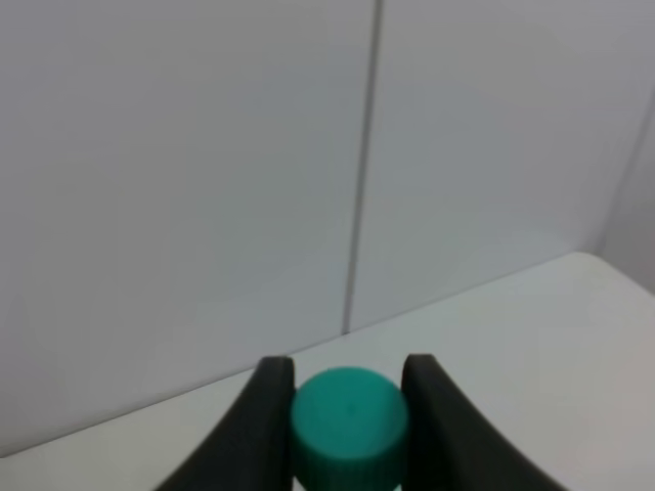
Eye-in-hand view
Input: Determine whether pixel (x=376, y=471) is located at a distance greater than 6 inches from the camera. Answer yes or no.
Output: no
Input: Is pixel (x=148, y=121) nearer to the camera than pixel (x=201, y=419), or the other way round?
Output: I'd say pixel (x=148, y=121).
Input: Camera-to-pixel (x=631, y=368) range in inches?
Output: Pixel (x=631, y=368) sits about 25 inches away.
Input: the depth at pixel (x=553, y=181) in inches?
Output: About 26 inches.
